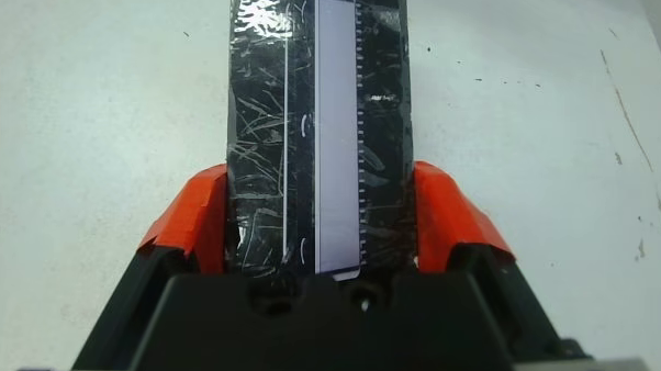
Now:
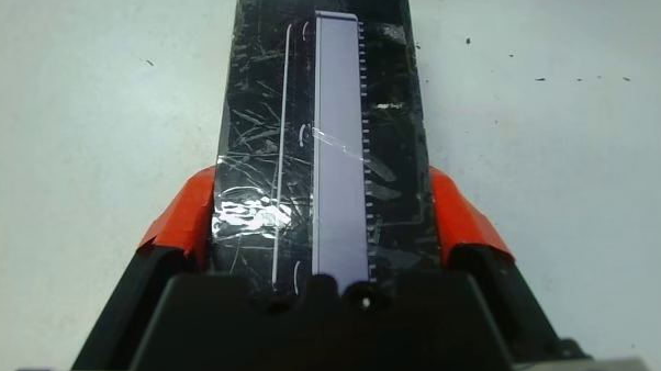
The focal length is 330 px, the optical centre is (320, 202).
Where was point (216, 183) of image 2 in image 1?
moved
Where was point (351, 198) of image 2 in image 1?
moved
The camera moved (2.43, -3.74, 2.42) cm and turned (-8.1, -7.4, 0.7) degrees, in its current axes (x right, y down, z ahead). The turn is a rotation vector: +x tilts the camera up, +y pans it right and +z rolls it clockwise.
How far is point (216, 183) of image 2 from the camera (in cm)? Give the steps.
Match in image 1: it moved, so can't triangulate
Depth by eye ≈ 10.1 cm
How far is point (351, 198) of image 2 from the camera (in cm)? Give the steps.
Match in image 1: it moved, so can't triangulate
Depth by eye ≈ 10.0 cm
